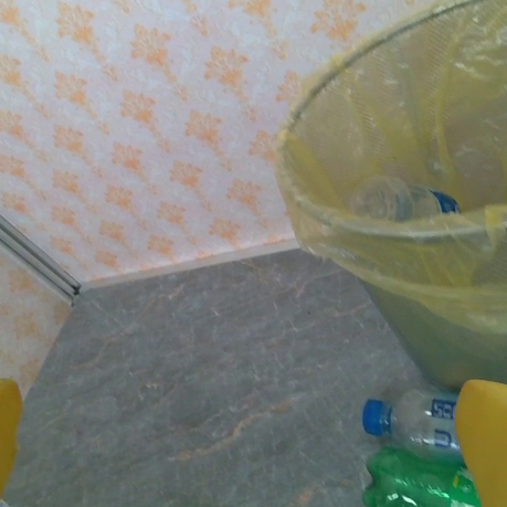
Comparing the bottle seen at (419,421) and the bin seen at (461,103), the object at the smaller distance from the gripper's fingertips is the bottle.
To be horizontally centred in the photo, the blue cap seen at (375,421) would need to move left.
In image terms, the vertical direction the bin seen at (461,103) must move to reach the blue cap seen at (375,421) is down.
